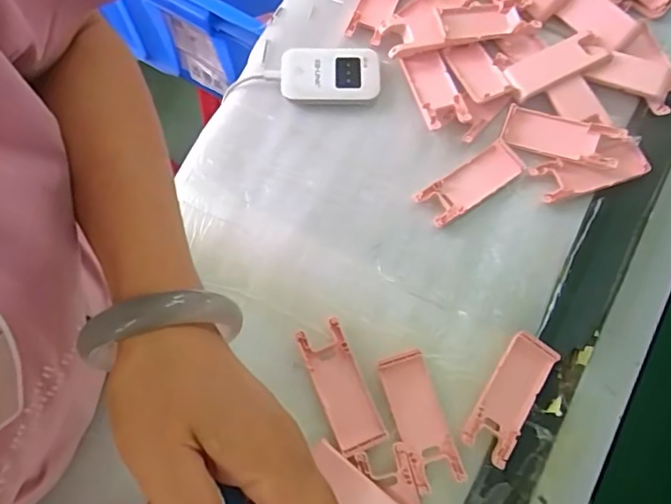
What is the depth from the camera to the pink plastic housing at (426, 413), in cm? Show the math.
Edge pixels: (382, 360), (428, 493)
Physical span across the line of sight ≈ 11.1 cm
Span in the image = √((428 - 382)² + (493 - 360)²) = 141 px
Focal length ≈ 550 px
Depth = focal length × physical span / span in the image = 550 × 11.1 / 141 = 43.3 cm
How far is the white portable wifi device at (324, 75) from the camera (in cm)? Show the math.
Edge pixels: (280, 75), (380, 75)
Physical span across the line of sight ≈ 9.9 cm
Span in the image = 380 - 280 = 100 px
Depth = focal length × physical span / span in the image = 550 × 9.9 / 100 = 54.5 cm
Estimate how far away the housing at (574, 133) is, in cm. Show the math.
Edge pixels: (508, 111), (633, 140)
Physical span across the line of sight ≈ 12.0 cm
Span in the image = √((633 - 508)² + (140 - 111)²) = 128 px
Depth = focal length × physical span / span in the image = 550 × 12.0 / 128 = 51.6 cm
